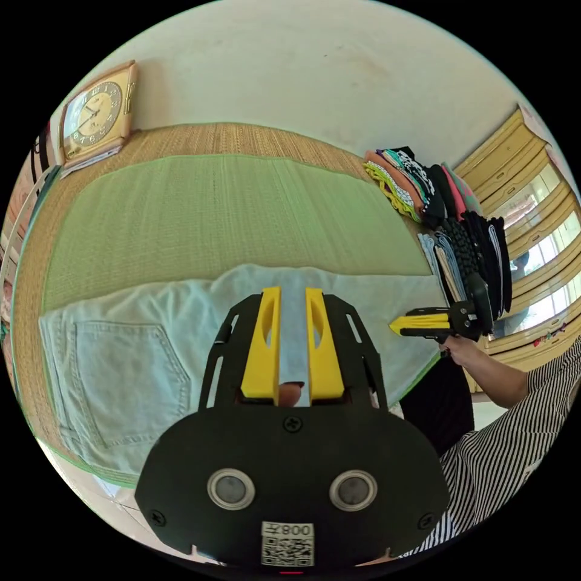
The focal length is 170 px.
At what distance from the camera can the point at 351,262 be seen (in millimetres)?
419

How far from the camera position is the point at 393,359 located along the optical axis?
0.34 m

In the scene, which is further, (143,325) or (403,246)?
(403,246)

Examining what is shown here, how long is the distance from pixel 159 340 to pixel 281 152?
0.66 meters

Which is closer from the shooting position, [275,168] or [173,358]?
[173,358]

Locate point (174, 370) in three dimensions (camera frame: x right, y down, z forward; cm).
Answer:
(-17.4, 10.7, 19.9)

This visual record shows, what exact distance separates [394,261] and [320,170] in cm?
41.3

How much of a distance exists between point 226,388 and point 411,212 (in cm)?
89.9

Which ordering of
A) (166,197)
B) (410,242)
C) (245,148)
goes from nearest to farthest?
1. (166,197)
2. (245,148)
3. (410,242)

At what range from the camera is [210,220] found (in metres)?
0.32

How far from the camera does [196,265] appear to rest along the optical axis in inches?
11.09

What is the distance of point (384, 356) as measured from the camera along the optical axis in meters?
0.33

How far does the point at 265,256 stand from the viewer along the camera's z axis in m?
0.34

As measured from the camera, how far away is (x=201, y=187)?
331 mm

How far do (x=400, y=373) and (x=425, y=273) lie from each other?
0.46 meters

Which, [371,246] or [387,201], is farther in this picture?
[387,201]

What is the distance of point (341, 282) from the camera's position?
34.8 centimetres

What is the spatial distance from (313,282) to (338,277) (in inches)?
2.60

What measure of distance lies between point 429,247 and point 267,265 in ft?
2.40

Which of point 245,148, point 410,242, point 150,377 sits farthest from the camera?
point 410,242

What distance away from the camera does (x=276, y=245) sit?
35.6 centimetres

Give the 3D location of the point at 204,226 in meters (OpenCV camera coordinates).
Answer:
(-0.184, -0.144, 0.309)

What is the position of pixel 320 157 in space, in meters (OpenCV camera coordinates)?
(0.110, -0.570, 0.561)
